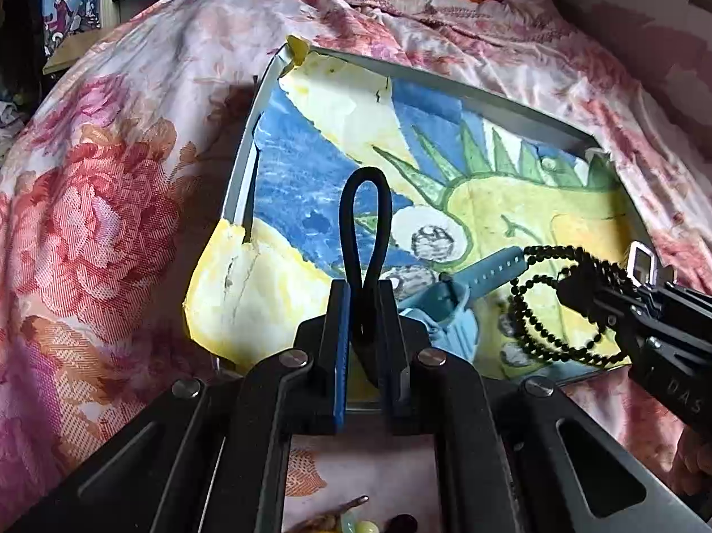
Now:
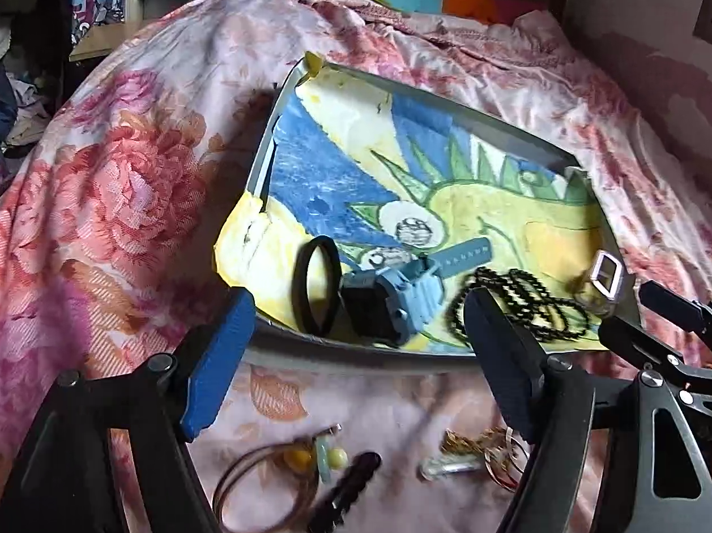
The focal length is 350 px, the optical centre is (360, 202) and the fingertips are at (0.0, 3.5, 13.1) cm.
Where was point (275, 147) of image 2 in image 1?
[257, 154]
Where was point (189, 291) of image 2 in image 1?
[168, 342]
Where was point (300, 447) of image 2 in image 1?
[323, 530]
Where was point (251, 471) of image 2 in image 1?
out of view
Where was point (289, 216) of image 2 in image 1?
[280, 241]
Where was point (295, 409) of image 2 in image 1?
[311, 481]
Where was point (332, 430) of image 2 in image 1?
[358, 502]
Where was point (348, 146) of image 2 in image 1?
[346, 143]
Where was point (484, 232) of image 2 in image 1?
[511, 235]
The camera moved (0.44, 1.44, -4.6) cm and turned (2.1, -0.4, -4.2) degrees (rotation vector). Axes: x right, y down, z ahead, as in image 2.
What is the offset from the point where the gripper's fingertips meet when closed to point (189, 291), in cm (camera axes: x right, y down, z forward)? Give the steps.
Same point in image 1: (168, 342)
Lens distortion: too large to triangulate
Estimated depth ≈ 19.1 cm
Right of the camera ≈ -10.5 cm
Down from the camera ≈ 5.5 cm
Offset = (right, down, depth) - fingertips = (-10.5, 5.5, 19.1) - (0.0, 3.5, 13.1) = (-10.5, 2.0, 6.0) cm
Between the fingers? no
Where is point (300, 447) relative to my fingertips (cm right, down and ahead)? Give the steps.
Same point in image 1: (323, 530)
Lens distortion: too large to triangulate
Estimated depth ≈ 13.4 cm
Right of the camera ≈ -2.8 cm
Down from the camera ≈ 11.6 cm
Offset = (right, down, depth) - fingertips = (-2.8, 11.6, 13.4) - (0.0, 3.5, 13.1) = (-2.8, 8.1, 0.3) cm
Between the fingers? no
